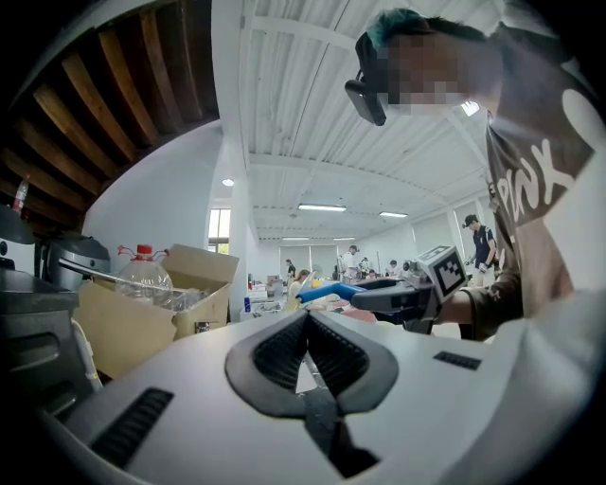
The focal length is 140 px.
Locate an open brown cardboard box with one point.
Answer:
(132, 327)

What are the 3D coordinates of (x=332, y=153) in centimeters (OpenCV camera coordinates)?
(47.0, -141.0, 209.8)

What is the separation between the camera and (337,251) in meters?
5.289

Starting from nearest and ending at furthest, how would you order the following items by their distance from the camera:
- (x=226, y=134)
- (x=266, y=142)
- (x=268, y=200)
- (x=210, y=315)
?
(x=210, y=315)
(x=226, y=134)
(x=266, y=142)
(x=268, y=200)

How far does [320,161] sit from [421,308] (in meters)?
2.452

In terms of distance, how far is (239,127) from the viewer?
1.239 meters

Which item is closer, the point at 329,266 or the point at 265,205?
the point at 265,205

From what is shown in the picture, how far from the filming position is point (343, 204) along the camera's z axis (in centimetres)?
388.4

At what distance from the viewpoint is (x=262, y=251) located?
5363mm

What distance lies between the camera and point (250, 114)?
4.215 feet

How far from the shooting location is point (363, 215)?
4.504 meters

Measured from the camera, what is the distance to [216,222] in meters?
5.147

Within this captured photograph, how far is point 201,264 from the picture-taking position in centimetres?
91.1

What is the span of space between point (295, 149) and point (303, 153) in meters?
0.159

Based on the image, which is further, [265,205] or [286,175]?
[265,205]

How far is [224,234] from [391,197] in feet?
19.266

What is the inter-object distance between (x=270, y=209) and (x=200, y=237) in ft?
9.919

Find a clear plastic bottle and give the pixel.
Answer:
(144, 279)

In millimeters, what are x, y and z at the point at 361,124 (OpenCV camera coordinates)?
(757, -1536, 1511)
